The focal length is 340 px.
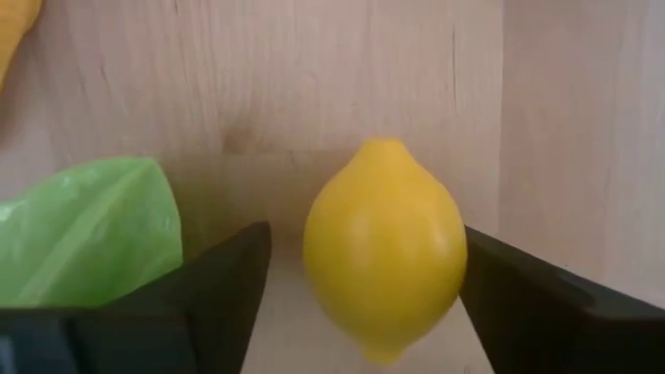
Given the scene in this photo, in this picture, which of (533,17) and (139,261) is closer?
(139,261)

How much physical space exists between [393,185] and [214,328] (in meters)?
0.049

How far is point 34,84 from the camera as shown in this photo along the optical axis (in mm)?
91

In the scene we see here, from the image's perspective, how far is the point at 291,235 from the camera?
4.22 inches

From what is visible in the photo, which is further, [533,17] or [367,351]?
[533,17]

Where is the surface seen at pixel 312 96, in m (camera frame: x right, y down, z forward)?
(-0.006, -0.027, 0.104)

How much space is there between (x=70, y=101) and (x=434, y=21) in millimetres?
111

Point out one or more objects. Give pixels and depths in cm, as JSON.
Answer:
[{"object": "yellow lemon", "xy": [384, 247], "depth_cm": 7.5}]

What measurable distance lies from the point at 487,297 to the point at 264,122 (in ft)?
0.259

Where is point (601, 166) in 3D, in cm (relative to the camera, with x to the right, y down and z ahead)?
(10.2, -0.6, 12.6)

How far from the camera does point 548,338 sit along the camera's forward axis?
6.7 cm

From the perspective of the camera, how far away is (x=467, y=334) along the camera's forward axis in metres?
0.122

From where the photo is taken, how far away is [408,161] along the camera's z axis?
8.5cm

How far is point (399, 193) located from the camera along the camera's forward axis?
0.078m

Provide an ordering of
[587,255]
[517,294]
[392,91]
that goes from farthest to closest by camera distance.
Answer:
[587,255]
[392,91]
[517,294]

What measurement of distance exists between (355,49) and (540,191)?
8.4 cm

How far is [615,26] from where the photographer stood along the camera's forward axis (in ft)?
0.395

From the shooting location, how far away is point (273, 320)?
0.357 feet
